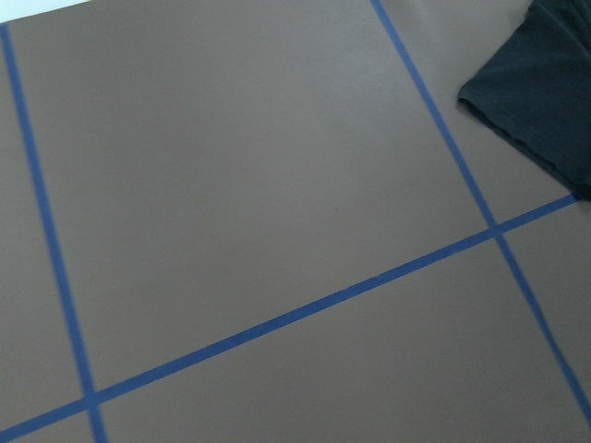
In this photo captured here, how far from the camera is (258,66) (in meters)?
0.468

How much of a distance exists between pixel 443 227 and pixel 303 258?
0.147 m

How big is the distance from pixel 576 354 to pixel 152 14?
1.842 ft

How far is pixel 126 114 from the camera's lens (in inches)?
17.28

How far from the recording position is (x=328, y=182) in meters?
0.437

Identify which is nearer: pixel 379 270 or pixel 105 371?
pixel 105 371

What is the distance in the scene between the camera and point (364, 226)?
427mm

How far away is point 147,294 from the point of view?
391mm

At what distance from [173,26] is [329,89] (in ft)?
0.611

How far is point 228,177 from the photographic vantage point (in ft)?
1.408

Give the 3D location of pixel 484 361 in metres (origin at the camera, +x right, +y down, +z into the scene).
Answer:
(0.175, 0.128, 0.400)

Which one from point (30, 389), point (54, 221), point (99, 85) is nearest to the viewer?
point (30, 389)

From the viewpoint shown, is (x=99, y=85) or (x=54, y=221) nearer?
(x=54, y=221)

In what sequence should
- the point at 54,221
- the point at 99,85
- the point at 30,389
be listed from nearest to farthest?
the point at 30,389, the point at 54,221, the point at 99,85

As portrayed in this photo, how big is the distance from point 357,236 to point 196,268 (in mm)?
158

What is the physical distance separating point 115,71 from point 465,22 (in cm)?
40.4

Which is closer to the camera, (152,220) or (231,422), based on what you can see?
(231,422)

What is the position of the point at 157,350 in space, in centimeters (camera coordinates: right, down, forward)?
(-12.2, 11.1, 37.8)

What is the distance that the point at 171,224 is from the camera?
1.348 ft

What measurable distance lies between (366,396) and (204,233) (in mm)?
211

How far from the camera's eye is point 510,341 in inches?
16.02

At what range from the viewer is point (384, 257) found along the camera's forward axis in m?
0.420

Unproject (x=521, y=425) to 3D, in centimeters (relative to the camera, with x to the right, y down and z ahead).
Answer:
(20.4, 18.2, 38.7)
